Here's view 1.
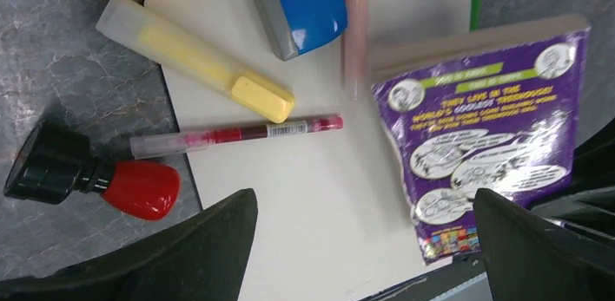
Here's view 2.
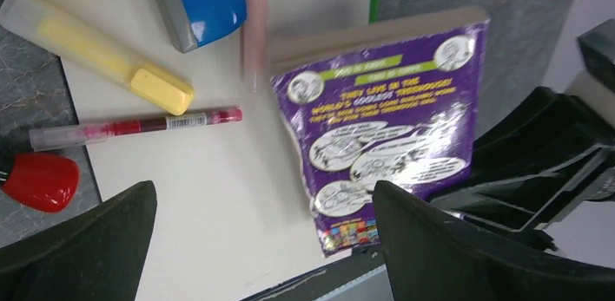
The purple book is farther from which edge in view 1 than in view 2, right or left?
Left
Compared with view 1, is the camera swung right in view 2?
Yes
